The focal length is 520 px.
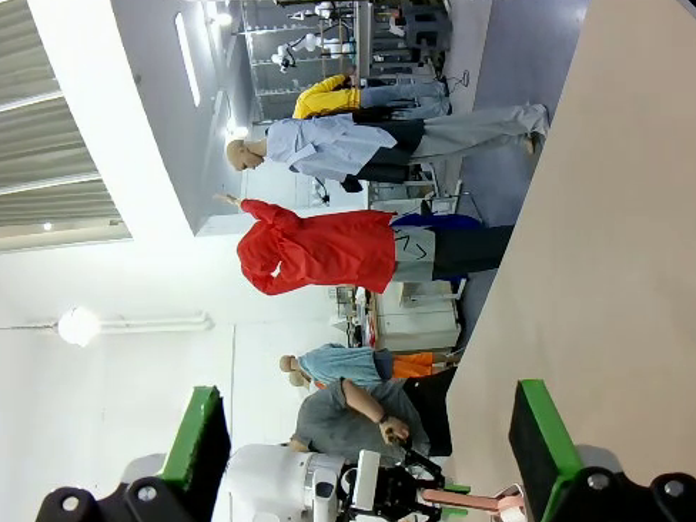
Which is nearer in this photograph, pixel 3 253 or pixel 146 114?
pixel 146 114

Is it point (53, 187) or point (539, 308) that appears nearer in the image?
point (539, 308)

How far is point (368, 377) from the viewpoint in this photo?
462.4cm

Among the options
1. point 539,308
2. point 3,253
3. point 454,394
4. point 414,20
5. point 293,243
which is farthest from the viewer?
point 3,253

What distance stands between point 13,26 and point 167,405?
155.86 inches

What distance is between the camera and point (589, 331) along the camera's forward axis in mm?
515

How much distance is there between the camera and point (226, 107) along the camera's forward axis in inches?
182.40

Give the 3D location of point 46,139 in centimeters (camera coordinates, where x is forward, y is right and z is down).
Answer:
(361.3, -244.9, -97.6)

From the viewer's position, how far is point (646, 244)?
0.40 m

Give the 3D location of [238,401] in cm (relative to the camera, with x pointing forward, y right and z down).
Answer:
(575.8, -127.4, 162.2)

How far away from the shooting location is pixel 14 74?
10.212 feet

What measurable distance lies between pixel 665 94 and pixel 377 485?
584 millimetres

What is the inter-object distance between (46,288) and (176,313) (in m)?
1.53

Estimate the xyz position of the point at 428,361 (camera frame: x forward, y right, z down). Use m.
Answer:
(4.521, 0.715, 0.900)

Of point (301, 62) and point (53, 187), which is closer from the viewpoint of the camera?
point (53, 187)

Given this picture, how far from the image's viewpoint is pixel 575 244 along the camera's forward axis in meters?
0.54

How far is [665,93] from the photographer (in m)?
0.34

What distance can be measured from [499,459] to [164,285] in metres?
4.67

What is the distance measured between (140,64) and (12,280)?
9.957ft

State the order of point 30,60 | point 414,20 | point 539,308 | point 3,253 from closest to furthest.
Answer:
1. point 539,308
2. point 30,60
3. point 414,20
4. point 3,253

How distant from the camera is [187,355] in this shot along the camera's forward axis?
5.86 metres

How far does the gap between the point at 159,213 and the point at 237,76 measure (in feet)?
5.61

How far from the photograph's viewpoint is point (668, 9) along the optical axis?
12.49 inches
